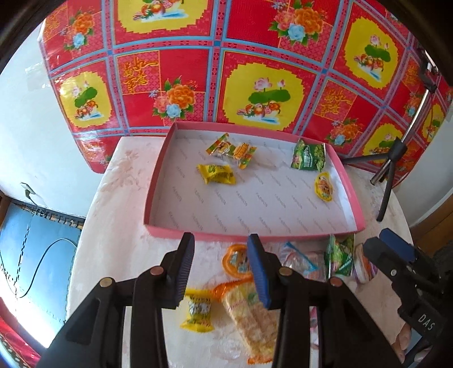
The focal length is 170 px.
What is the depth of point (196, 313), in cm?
12.3
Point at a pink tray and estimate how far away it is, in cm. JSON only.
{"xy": [254, 207], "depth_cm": 21.0}
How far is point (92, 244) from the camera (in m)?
0.16
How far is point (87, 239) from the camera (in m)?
0.16
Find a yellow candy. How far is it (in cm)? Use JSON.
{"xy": [217, 174], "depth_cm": 21.2}
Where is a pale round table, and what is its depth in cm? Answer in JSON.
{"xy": [119, 243], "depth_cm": 16.4}
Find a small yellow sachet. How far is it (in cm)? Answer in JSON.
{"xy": [197, 311], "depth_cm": 12.5}
